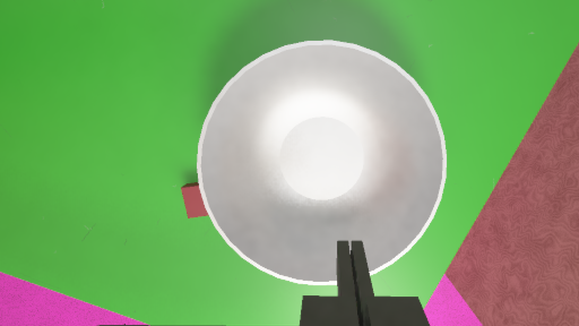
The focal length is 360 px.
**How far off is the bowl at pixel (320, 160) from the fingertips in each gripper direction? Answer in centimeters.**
Using the gripper's own axes, the move from the fingertips to the bowl is 1.5 cm to the left, 0.0 cm up and 18.5 cm forward.

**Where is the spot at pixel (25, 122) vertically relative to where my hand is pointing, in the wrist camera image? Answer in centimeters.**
In the wrist view, the vertical jog that puts the tool tip in line with the spot at pixel (25, 122) is 3.5 cm up.

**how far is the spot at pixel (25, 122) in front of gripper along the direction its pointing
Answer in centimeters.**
Only counting the approach direction, the spot at pixel (25, 122) is forward of the fingertip plane by 18.0 cm.

